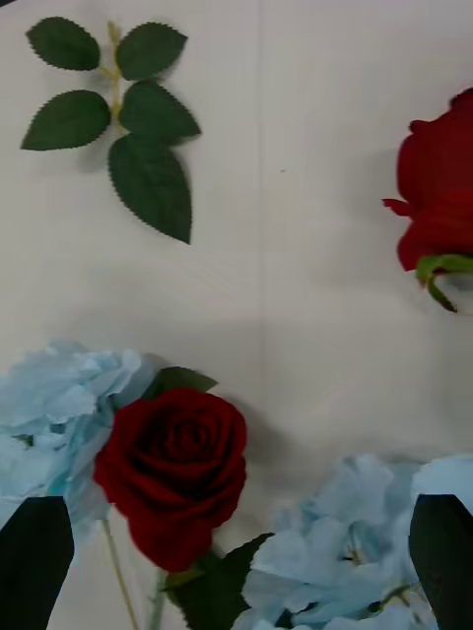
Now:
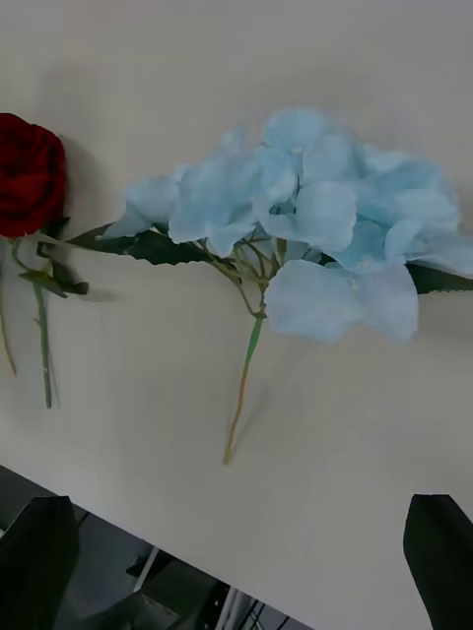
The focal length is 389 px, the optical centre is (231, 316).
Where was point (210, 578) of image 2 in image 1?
out of view
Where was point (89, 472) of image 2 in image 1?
out of view
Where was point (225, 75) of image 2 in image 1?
out of view
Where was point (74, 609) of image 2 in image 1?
out of view
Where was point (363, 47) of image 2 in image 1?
out of view
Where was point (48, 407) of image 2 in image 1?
out of view
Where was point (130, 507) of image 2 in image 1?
out of view
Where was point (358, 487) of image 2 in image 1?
out of view
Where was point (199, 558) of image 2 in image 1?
out of view
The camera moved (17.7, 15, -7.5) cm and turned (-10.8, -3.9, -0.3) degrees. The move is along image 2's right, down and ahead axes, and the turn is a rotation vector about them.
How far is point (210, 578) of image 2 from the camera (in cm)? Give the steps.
Same point in image 1: out of view, so can't triangulate
Depth by eye ≈ 67.1 cm
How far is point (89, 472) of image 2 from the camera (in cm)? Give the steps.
Same point in image 1: out of view, so can't triangulate
Depth by eye ≈ 47.0 cm
